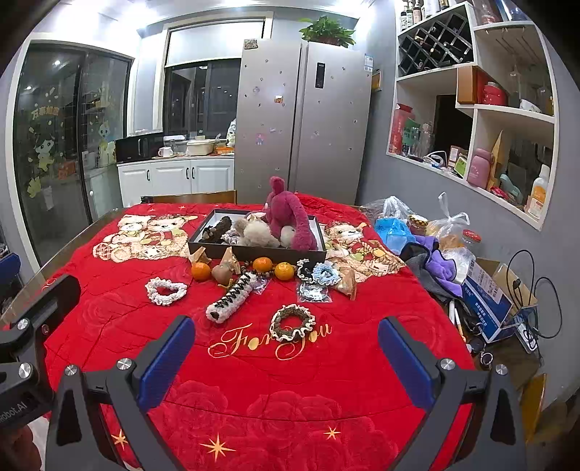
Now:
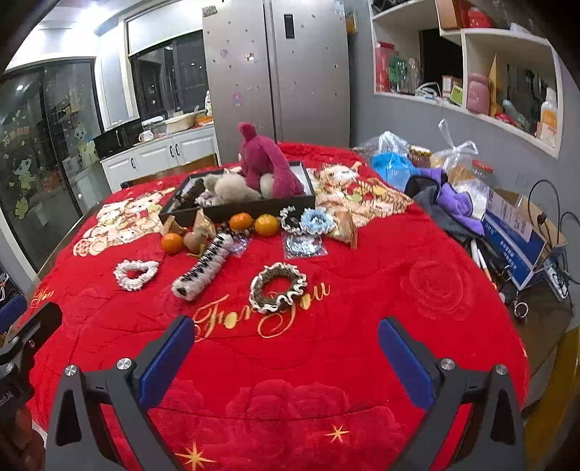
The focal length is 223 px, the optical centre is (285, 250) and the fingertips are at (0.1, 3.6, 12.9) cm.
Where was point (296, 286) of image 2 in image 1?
[307, 324]
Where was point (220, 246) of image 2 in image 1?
[247, 283]
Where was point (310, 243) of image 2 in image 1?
[318, 291]
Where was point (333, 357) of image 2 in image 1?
[331, 378]
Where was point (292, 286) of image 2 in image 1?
[304, 323]
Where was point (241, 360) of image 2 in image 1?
[261, 374]
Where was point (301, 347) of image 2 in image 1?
[308, 369]
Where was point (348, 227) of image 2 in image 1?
[351, 282]
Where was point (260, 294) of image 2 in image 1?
[279, 326]
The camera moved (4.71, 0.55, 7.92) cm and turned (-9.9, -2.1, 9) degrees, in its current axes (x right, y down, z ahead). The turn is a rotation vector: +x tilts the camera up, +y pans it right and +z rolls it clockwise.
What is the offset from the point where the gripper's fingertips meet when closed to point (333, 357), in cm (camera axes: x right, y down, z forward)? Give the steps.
Same point in image 1: (331, 378)
Lens distortion: too large to triangulate
Depth ≈ 20.6 cm
Right of the camera ≈ 4.9 cm
Down from the camera ≈ 11.0 cm
Offset = (right, down, depth) − fingertips = (4.9, 11.0, 20.6) − (0.1, 3.6, 12.9) = (4.8, 7.4, 7.7) cm
If I closed now, would that point be between the fingertips? no
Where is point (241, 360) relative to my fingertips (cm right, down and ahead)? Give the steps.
Same point in image 1: (261, 374)
Lens distortion: too large to triangulate
Depth ≈ 21.1 cm
Right of the camera ≈ -4.6 cm
Down from the camera ≈ 11.6 cm
Offset = (right, down, depth) − fingertips = (-4.6, 11.6, 21.1) − (0.1, 3.6, 12.9) = (-4.7, 8.0, 8.2) cm
If I closed now, would that point be between the fingertips? no
